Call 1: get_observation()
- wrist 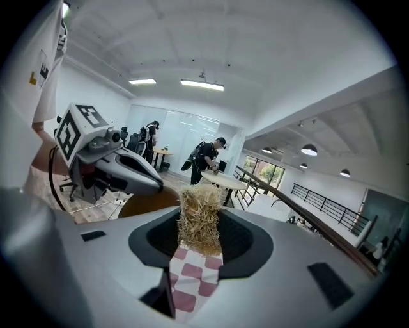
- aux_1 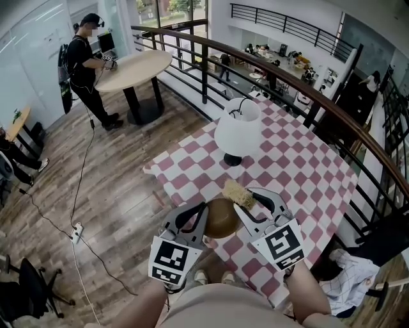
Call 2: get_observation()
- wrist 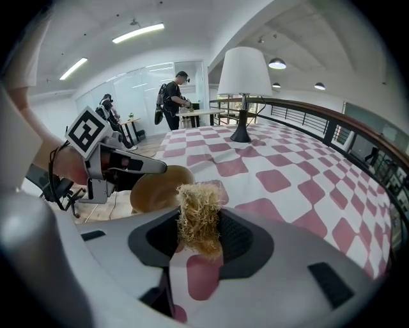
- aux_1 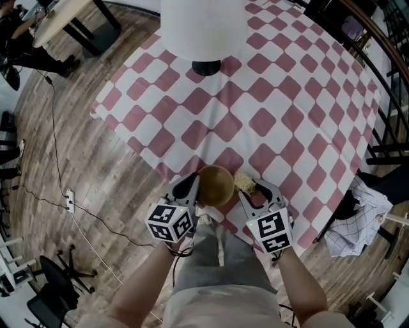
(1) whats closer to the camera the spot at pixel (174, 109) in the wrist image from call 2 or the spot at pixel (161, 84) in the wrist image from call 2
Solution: The spot at pixel (174, 109) in the wrist image from call 2.
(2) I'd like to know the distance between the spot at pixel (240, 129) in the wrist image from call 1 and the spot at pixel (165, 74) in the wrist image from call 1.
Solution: 3.51 m.
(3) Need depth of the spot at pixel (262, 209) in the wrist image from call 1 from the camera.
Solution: 0.29 m.
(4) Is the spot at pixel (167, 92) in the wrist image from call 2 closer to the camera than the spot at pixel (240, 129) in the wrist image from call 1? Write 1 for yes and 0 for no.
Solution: 1
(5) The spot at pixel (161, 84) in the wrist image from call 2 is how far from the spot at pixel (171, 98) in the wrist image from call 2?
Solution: 1.82 m.
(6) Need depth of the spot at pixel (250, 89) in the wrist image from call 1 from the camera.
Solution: 2.45 m.
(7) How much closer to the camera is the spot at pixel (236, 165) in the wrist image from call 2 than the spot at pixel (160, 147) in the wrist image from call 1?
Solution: 3.55 m.
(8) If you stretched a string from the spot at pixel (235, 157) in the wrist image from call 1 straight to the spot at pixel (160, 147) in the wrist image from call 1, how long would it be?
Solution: 3.01 m.
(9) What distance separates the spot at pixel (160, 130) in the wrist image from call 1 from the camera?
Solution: 3.74 m.
